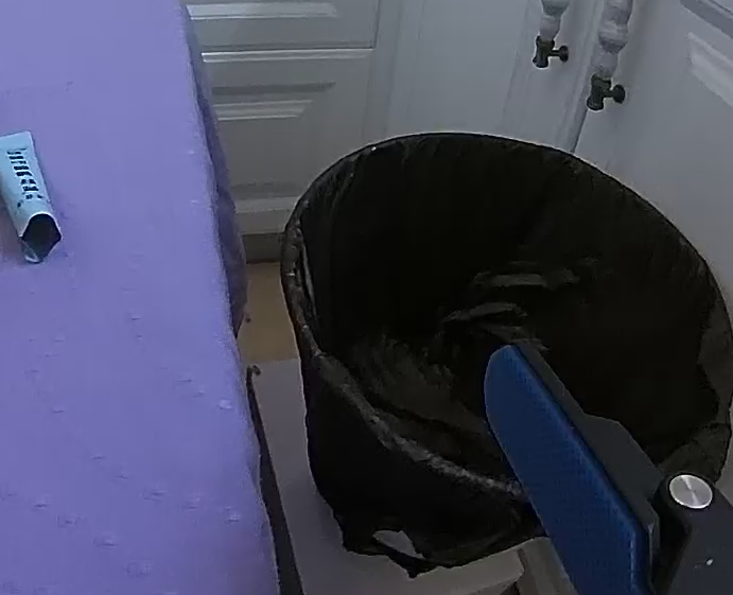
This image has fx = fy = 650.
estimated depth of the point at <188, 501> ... 15.1 centimetres
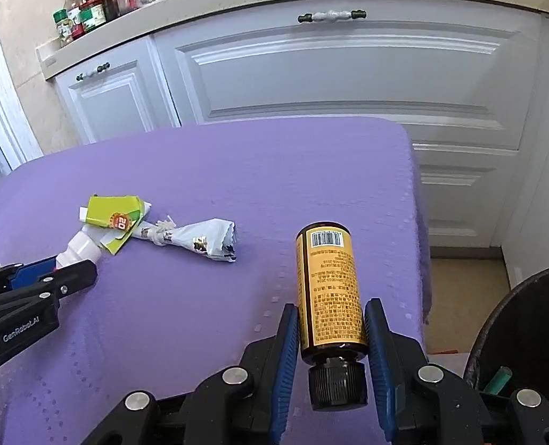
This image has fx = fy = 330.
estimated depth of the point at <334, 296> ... 10.7 centimetres
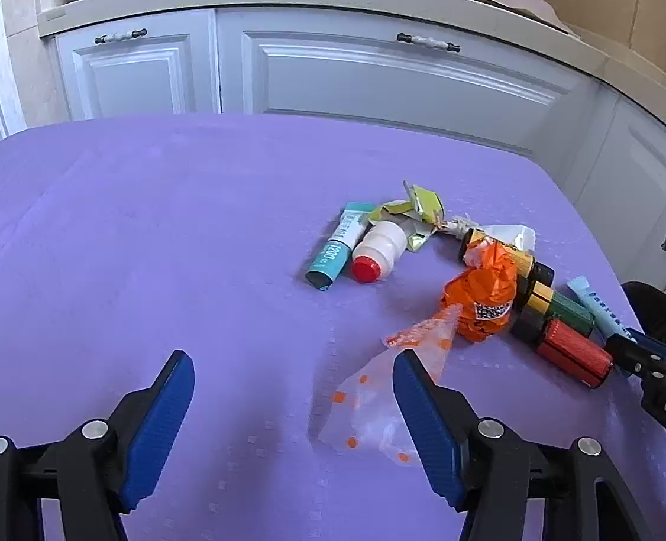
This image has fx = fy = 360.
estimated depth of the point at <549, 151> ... 69.2 centimetres
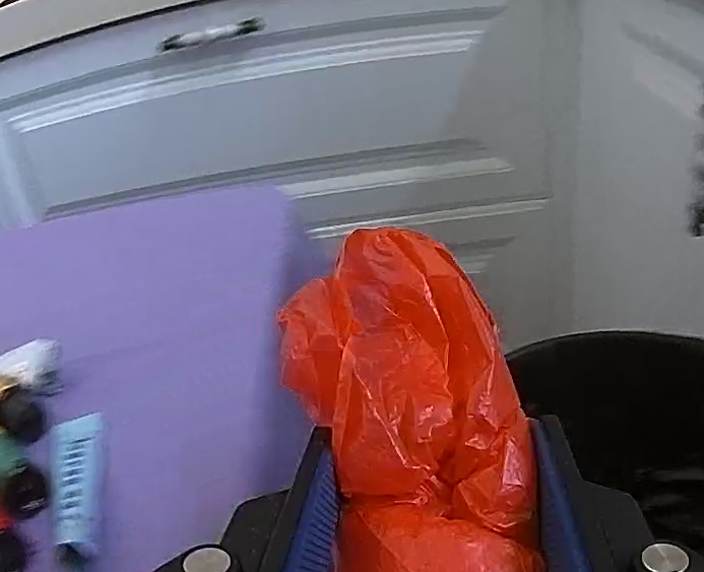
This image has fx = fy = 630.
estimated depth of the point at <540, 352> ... 35.5 centimetres
